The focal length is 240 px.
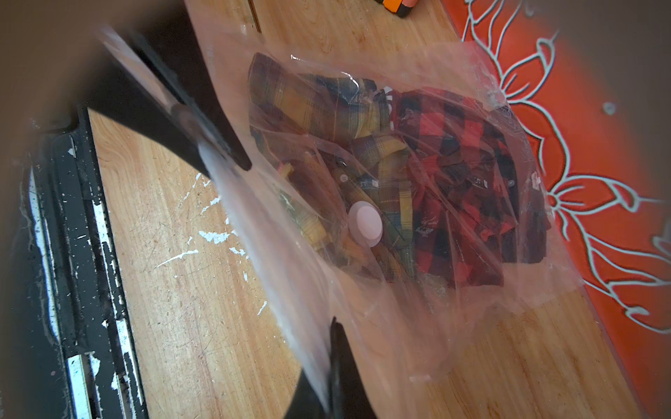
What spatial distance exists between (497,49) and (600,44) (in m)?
0.161

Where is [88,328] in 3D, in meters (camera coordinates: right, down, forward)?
(-0.283, 0.135, 0.276)

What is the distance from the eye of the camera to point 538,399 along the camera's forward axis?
1.245ft

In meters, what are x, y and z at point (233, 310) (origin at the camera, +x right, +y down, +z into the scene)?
(-0.127, 0.131, 0.313)

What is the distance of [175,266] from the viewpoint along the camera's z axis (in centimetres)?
31.0

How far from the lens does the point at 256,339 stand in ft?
1.022

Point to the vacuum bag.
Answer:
(471, 290)

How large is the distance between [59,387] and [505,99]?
0.823 metres

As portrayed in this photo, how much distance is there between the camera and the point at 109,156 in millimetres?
322

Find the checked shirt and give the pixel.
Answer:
[468,203]

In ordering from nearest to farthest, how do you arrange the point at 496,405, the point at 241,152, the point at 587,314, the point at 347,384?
1. the point at 347,384
2. the point at 241,152
3. the point at 496,405
4. the point at 587,314

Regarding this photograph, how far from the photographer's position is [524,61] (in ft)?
1.525

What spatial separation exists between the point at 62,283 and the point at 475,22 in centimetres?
83.4

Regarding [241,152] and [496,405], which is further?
[496,405]

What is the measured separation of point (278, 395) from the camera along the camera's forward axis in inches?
11.89

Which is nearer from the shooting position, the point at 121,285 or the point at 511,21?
the point at 121,285

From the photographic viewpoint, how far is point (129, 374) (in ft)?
0.903

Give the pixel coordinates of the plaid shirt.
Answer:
(308, 104)

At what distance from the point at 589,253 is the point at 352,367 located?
0.632 meters

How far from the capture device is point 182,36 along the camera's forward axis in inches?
3.15
